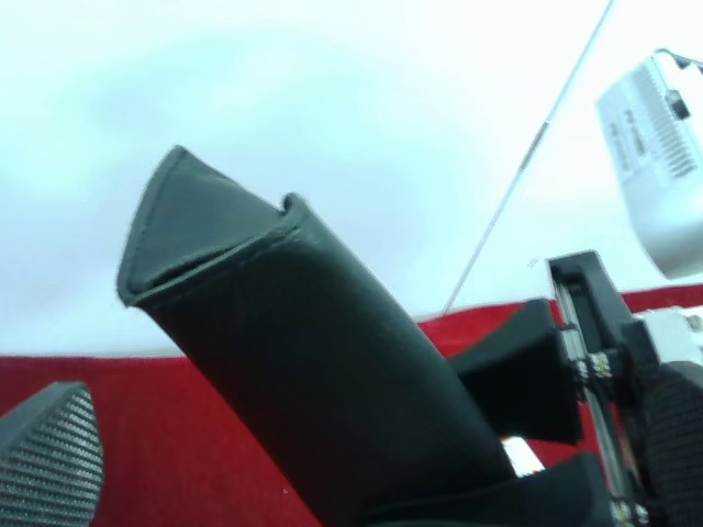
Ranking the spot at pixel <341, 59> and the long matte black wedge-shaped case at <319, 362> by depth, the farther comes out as the spot at pixel <341, 59>.
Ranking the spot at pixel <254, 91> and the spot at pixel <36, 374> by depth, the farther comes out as the spot at pixel <36, 374>.
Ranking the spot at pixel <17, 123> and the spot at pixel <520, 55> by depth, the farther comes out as the spot at pixel <520, 55>.
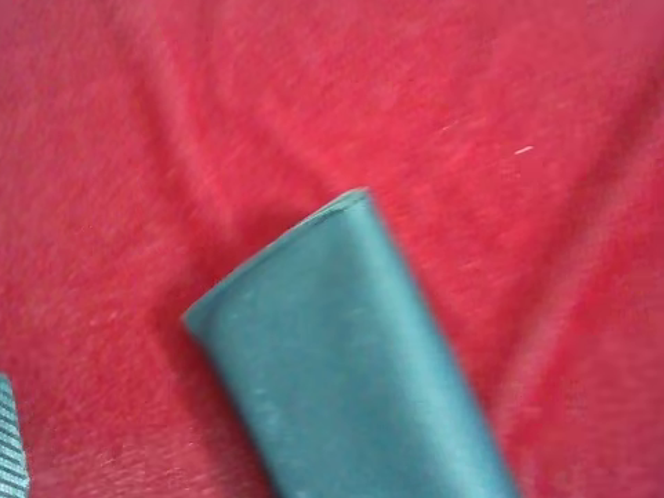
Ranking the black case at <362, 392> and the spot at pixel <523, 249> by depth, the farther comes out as the spot at pixel <523, 249>.
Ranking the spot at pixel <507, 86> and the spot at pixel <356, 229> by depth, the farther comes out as the spot at pixel <507, 86>.
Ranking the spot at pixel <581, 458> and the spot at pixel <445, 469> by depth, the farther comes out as the spot at pixel <581, 458>.
